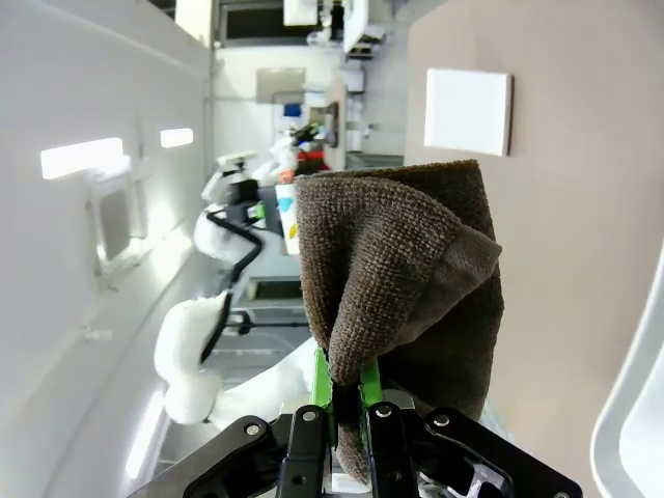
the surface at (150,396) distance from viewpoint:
309 cm
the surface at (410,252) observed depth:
11 cm
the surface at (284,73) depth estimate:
522 cm
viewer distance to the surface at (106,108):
241 cm
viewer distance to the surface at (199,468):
8 cm
